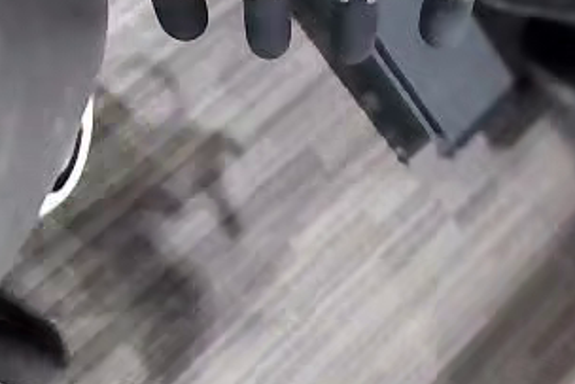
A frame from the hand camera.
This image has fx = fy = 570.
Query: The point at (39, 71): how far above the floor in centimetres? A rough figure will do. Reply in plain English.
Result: Its height is 48cm.
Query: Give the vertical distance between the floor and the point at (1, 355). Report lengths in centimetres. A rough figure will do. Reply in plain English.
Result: It's 4cm up.
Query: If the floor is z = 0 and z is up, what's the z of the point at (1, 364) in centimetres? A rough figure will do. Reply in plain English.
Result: It's 4cm up.
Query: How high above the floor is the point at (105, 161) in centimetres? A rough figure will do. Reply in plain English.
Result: Its height is 0cm.
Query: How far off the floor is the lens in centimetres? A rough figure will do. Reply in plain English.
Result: It's 64cm up.
